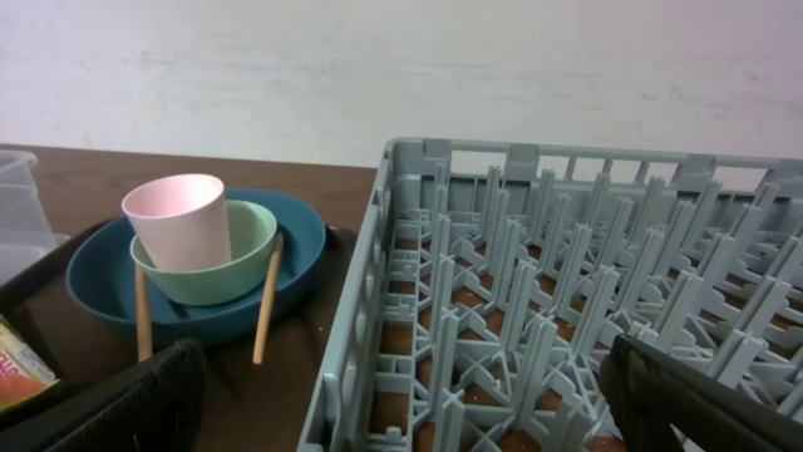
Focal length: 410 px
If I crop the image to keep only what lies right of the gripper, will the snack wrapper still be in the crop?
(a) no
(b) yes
(a)
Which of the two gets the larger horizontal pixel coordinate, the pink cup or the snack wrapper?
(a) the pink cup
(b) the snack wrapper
(a)
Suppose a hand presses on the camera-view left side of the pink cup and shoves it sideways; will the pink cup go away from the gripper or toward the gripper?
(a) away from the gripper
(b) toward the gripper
(b)
